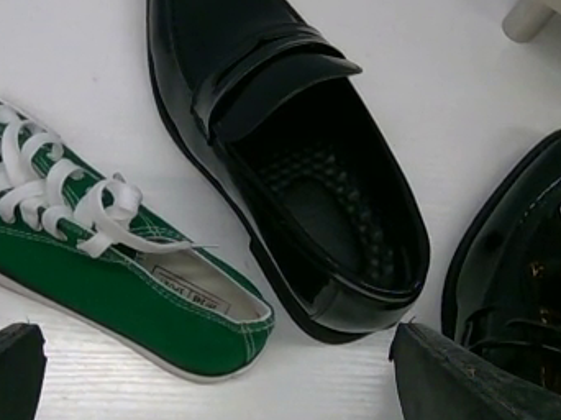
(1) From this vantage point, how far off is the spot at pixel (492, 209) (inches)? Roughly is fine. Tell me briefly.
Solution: 16 inches or so.
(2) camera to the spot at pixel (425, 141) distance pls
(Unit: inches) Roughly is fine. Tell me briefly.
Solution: Around 17 inches.
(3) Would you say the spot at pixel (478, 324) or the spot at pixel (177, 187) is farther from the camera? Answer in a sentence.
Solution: The spot at pixel (177, 187) lies farther out.
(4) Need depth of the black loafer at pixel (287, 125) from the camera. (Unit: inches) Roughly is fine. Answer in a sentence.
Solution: The black loafer at pixel (287, 125) sits about 16 inches away.
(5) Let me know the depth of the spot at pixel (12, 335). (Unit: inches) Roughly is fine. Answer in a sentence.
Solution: I'd estimate 5 inches.
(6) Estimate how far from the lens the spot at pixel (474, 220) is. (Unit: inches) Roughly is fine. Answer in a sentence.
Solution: The depth is 16 inches.
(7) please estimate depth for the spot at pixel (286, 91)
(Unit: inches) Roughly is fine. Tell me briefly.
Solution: Depth: 13 inches.
